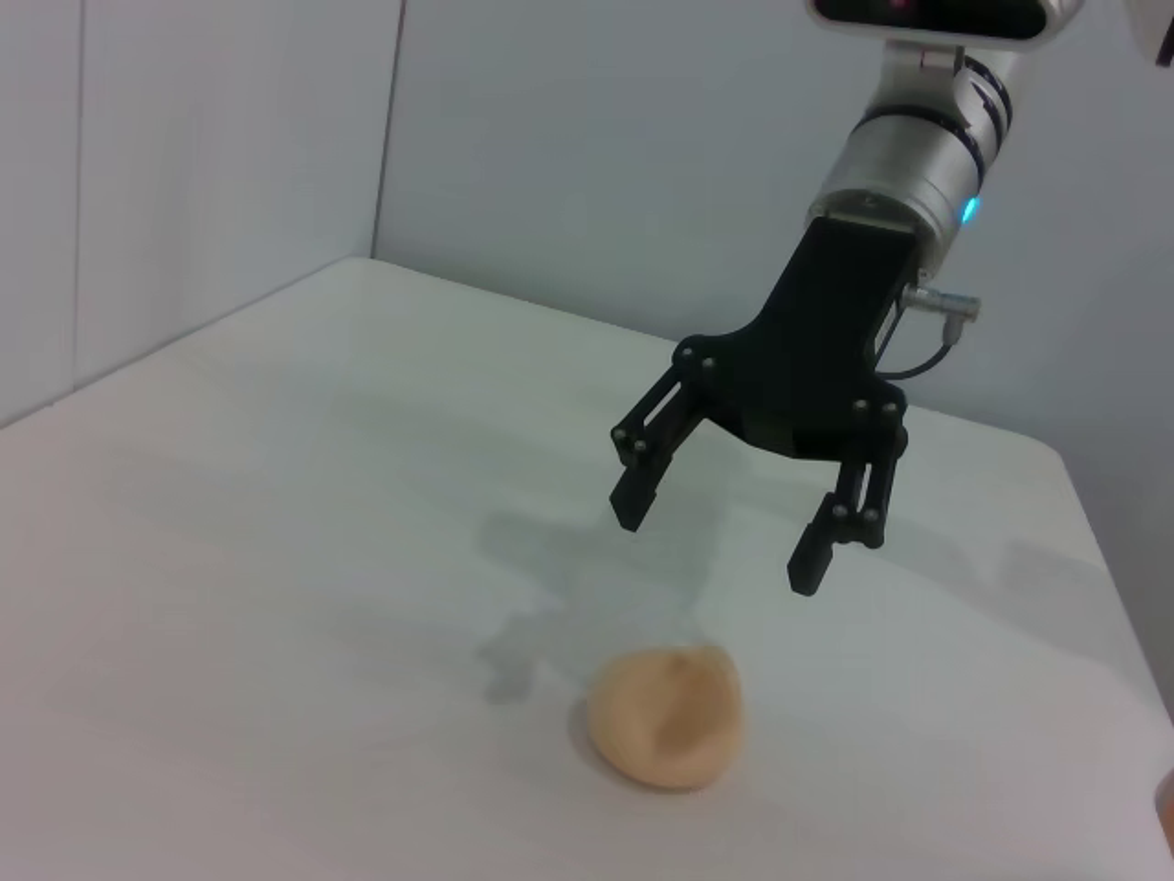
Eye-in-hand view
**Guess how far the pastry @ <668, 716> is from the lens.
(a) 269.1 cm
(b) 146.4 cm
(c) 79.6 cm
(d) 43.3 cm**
d

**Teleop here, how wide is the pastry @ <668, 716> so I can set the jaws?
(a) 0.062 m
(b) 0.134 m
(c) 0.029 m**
a

